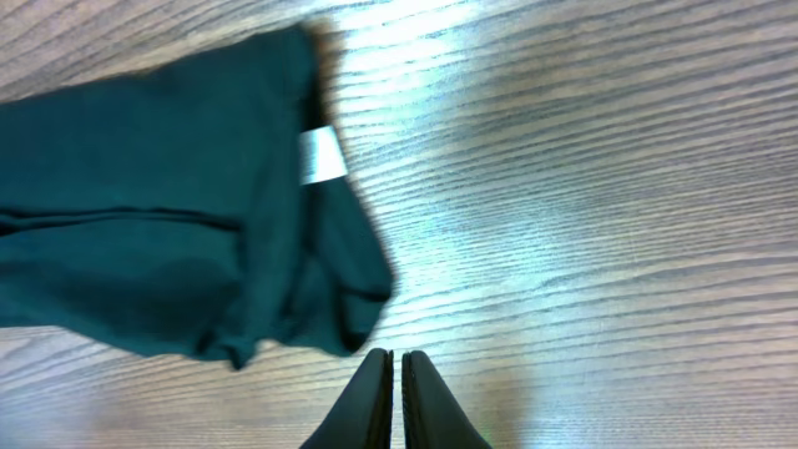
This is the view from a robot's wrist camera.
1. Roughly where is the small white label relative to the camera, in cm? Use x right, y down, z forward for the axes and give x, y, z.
(-3.7, -3.4, 20.6)
